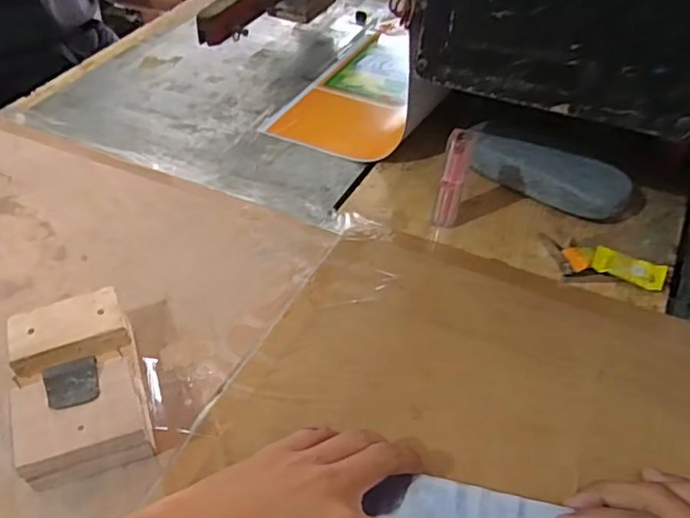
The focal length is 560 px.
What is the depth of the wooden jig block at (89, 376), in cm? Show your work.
Opposite edges: (51, 303), (93, 475)
Real size: about 11.8 cm
Apparent size = sqrt((93 - 51)^2 + (475 - 303)^2) = 177 px
Depth = focal length * real size / apparent size = 560 * 11.8 / 177 = 37.3 cm
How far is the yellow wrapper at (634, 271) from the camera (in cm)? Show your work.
Opposite edges: (592, 258), (666, 281)
Real size: about 6.2 cm
Apparent size = sqrt((666 - 592)^2 + (281 - 258)^2) = 77 px
Depth = focal length * real size / apparent size = 560 * 6.2 / 77 = 45.1 cm
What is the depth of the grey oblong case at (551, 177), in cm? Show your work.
Opposite edges: (472, 150), (630, 203)
Real size: about 15.2 cm
Apparent size = sqrt((630 - 472)^2 + (203 - 150)^2) = 167 px
Depth = focal length * real size / apparent size = 560 * 15.2 / 167 = 51.0 cm
